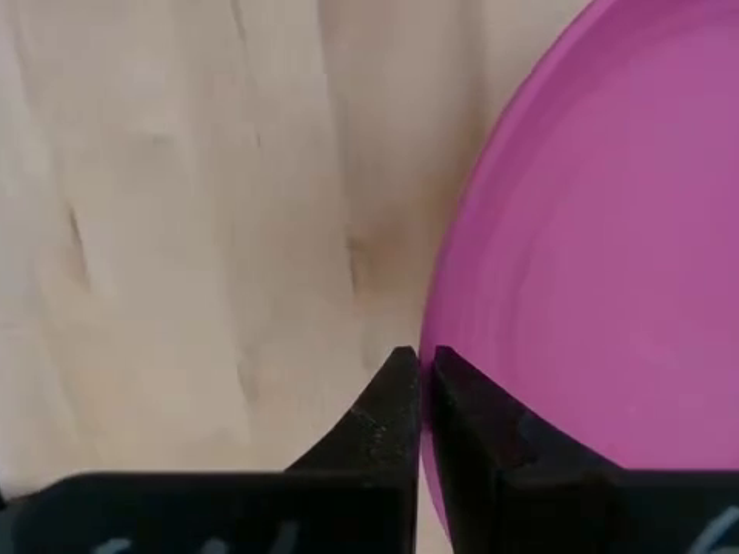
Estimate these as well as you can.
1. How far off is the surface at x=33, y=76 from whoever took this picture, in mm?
Looks like 159 mm.
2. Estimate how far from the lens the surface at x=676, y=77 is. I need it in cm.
The surface at x=676, y=77 sits about 11.2 cm away.
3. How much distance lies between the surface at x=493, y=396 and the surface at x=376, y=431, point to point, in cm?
About 2.3 cm.
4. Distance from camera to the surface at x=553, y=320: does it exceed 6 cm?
Yes
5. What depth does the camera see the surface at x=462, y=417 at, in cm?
Maybe 7.6 cm.
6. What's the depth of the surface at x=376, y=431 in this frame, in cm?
About 6.8 cm.
